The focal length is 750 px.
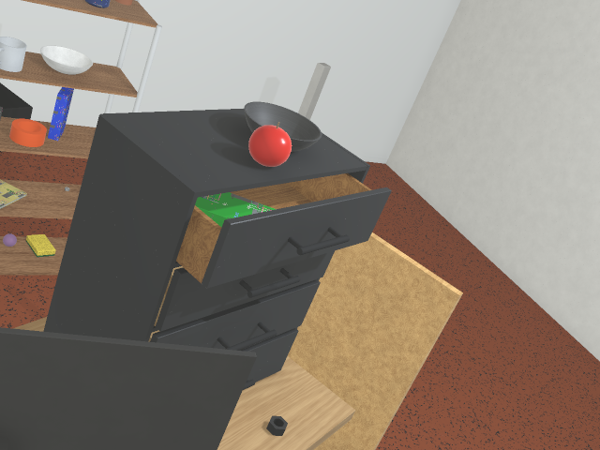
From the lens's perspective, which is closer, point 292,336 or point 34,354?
point 34,354

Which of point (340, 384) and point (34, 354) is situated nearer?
point (34, 354)

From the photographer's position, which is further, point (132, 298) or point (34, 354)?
point (132, 298)

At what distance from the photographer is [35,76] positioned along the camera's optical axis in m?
2.376

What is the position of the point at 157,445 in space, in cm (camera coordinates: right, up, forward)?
(-16.3, -25.4, 85.9)

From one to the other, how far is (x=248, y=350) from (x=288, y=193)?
291 mm

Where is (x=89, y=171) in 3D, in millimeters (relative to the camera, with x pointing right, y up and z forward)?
(-313, 80, 1113)

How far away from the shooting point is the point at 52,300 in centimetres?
122.5

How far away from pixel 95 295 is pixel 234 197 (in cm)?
26.3

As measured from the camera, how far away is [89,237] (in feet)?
3.731

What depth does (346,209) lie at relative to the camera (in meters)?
1.181

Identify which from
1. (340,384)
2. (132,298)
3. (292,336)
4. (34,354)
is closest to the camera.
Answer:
(34,354)

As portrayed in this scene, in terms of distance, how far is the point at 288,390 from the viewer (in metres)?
1.463

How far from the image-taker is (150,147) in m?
1.047

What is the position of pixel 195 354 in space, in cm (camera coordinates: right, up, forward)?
(-11.2, -13.9, 80.0)

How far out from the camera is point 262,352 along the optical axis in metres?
1.380

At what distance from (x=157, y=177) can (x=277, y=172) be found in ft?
0.642

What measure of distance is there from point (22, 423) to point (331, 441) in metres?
1.232

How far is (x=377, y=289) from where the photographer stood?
1.743 meters

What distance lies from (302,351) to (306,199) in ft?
2.145

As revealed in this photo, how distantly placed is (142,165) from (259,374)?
55.3 centimetres

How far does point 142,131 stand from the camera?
1.082 m

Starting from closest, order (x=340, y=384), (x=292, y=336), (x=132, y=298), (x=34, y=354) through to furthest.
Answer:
(x=34, y=354), (x=132, y=298), (x=292, y=336), (x=340, y=384)
